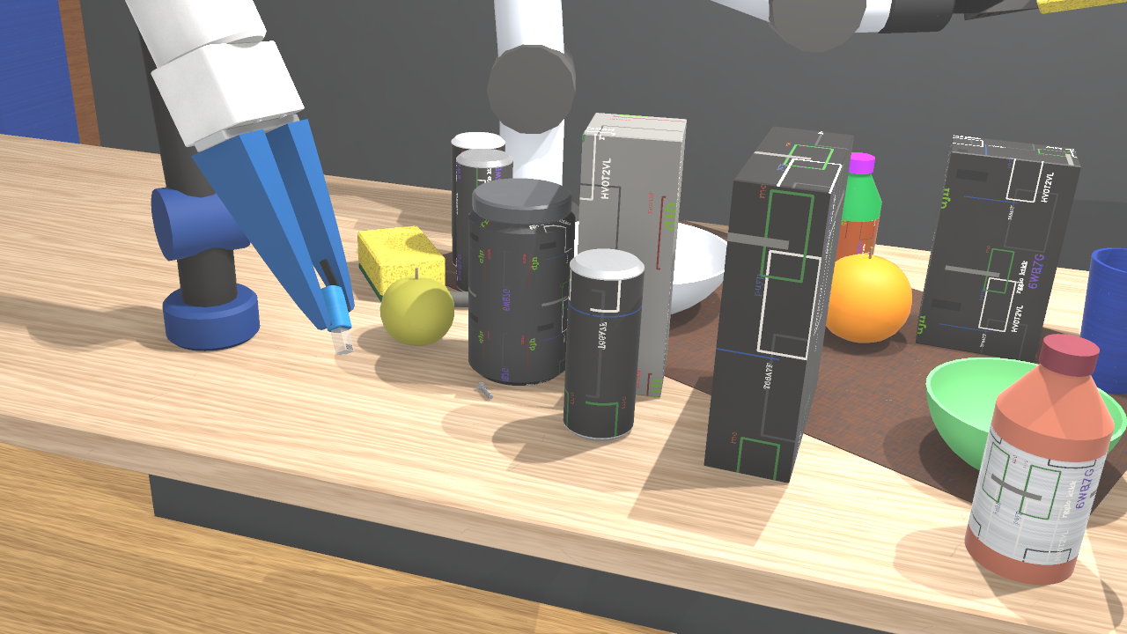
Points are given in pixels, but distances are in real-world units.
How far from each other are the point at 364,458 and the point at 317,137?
1042mm

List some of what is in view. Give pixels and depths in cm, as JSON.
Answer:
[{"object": "plug", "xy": [338, 320], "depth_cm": 65.2}]

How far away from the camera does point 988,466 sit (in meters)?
0.642

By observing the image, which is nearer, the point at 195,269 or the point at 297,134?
the point at 297,134

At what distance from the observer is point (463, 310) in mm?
986

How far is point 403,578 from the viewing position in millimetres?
1961

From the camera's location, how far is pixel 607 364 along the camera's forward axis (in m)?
0.747

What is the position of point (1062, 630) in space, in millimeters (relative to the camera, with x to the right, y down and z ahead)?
(285, 180, 604)

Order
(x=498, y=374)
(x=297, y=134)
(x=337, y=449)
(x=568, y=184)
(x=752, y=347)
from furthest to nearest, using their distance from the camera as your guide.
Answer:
1. (x=568, y=184)
2. (x=498, y=374)
3. (x=337, y=449)
4. (x=752, y=347)
5. (x=297, y=134)

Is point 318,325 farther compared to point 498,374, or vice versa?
point 498,374

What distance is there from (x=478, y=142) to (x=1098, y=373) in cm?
58.6

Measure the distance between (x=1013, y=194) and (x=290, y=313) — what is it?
63.7cm

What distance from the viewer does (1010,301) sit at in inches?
35.82

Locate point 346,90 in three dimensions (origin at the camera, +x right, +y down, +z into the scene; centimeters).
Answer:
(-33.6, -35.0, 163.3)

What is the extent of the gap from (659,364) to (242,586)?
1.359 metres

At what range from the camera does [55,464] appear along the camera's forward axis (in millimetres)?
2272

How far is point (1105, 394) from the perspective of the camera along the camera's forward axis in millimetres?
759

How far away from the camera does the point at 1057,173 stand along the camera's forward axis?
0.859 m
